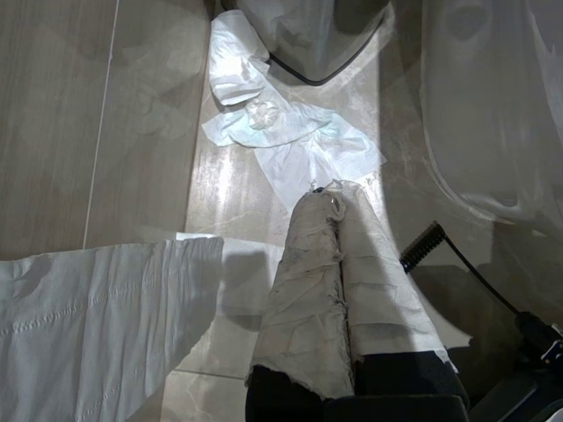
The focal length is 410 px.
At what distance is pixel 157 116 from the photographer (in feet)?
1.574

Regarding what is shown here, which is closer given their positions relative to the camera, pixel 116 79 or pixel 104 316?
pixel 104 316

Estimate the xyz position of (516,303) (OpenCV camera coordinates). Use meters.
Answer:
(0.376, 0.147, 0.629)

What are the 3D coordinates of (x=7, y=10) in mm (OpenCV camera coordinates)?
(-160, -117, 242)

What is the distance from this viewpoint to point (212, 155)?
0.639 m

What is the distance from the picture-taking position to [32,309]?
0.142 m

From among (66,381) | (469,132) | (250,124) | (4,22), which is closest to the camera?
(66,381)

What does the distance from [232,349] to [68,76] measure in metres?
0.457

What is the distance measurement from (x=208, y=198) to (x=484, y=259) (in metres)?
0.450

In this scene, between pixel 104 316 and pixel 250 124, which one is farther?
pixel 250 124

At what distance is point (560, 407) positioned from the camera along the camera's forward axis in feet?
1.188

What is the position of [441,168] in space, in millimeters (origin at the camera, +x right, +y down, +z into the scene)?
(255, -68, 633)

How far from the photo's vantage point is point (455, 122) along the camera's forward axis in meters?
0.571

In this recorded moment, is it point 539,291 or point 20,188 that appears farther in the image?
point 539,291

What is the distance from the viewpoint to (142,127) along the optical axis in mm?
441

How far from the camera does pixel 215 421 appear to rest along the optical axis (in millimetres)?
627

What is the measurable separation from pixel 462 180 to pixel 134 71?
472 millimetres

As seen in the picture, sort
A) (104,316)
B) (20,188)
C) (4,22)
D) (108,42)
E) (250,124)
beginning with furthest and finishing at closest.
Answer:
(250,124), (108,42), (20,188), (4,22), (104,316)

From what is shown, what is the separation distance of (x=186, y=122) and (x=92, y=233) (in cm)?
26.3

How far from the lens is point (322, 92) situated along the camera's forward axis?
0.652 meters

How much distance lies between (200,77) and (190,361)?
0.436m

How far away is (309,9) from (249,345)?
0.474 meters

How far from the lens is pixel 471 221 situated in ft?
2.115
